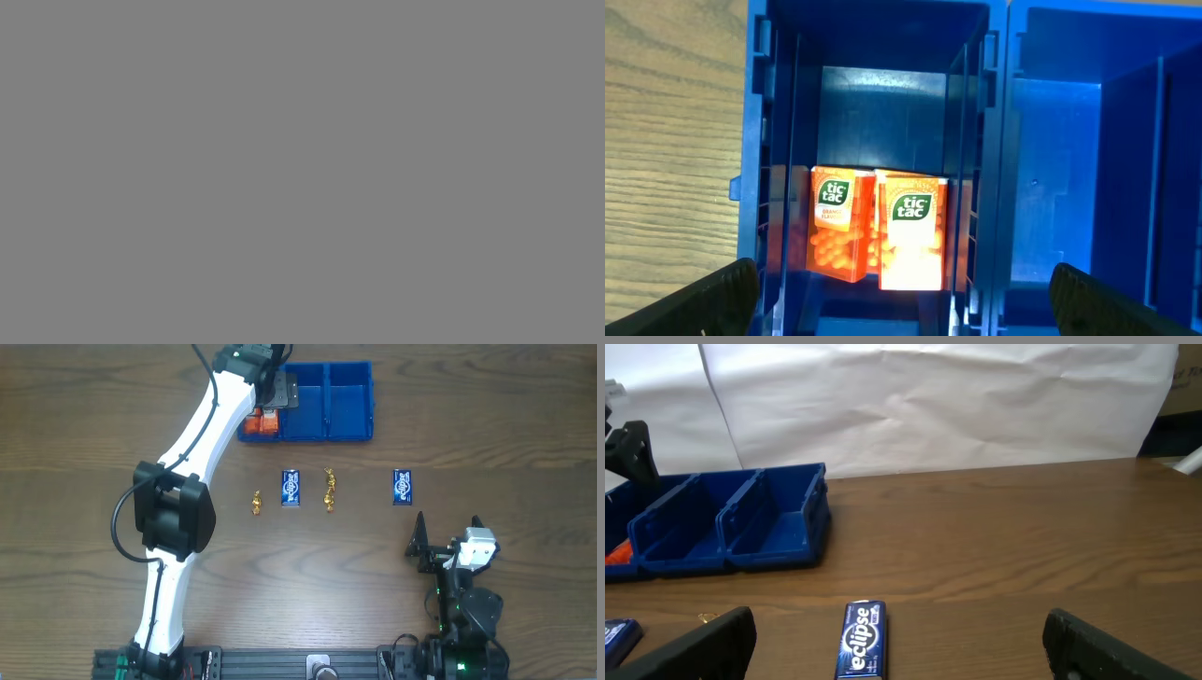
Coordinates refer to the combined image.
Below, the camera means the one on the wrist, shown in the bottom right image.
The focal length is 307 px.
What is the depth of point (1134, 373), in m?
0.540
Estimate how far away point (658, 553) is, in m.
0.365
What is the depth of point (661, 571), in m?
0.357
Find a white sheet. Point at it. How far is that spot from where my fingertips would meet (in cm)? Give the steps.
Where the fingertips would meet: at (902, 608), depth ≈ 9.9 cm
White sheet: at (931, 400), depth ≈ 53.7 cm
Ahead = object depth - fingertip depth = 53.7 - 9.9 = 43.8 cm
Right of the fingertips ≈ 5.1 cm
Down from the fingertips ≈ -23.2 cm
Distance = √(ahead² + right² + down²) = √(43.8² + 5.1² + (-23.2)²) = 49.8 cm
